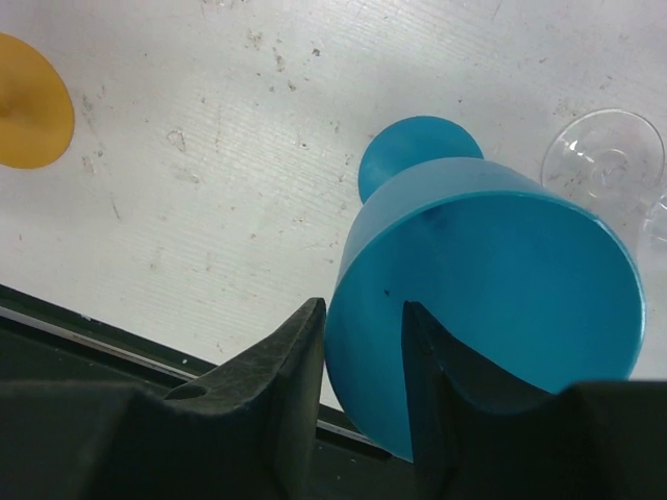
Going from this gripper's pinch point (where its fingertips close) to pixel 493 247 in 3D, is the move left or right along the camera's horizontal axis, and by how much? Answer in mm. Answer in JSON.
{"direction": "right", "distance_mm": 52}

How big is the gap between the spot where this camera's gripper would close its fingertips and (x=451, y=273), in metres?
0.053

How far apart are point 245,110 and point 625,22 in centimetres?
20.7

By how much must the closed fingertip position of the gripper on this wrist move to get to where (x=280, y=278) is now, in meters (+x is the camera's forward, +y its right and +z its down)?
(0.150, -0.043, 0.001)

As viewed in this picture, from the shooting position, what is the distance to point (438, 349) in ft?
0.312

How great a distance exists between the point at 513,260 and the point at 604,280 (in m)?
0.047

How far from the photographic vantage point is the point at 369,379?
140mm

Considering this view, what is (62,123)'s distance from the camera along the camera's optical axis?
0.891 ft

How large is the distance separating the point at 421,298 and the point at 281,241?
12.7 centimetres

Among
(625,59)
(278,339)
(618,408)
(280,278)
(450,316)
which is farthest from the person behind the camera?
(280,278)

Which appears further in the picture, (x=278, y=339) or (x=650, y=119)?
(x=650, y=119)

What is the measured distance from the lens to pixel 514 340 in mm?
151

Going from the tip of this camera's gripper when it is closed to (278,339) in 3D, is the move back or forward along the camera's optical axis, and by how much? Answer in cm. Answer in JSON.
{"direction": "back", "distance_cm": 4.3}

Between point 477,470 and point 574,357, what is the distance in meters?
0.090

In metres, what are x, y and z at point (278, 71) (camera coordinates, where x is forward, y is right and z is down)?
(0.248, -0.029, -0.097)

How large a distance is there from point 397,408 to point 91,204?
242 millimetres

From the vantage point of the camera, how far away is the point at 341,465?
362mm

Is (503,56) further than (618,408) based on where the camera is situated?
Yes

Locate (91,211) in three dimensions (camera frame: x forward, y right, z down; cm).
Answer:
(29.4, -15.1, -2.4)

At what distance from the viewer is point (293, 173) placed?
10.62 inches

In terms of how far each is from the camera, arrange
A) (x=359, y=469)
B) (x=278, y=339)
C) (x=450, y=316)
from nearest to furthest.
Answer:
1. (x=278, y=339)
2. (x=450, y=316)
3. (x=359, y=469)

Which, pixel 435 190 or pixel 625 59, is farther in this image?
pixel 625 59

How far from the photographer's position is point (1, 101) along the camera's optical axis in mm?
269

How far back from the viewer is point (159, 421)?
0.040 metres

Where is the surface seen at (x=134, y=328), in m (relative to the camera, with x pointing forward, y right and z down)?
(0.327, -0.138, 0.055)

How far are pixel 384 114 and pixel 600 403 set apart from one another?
23.6 centimetres

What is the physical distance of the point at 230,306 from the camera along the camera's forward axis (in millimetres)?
312
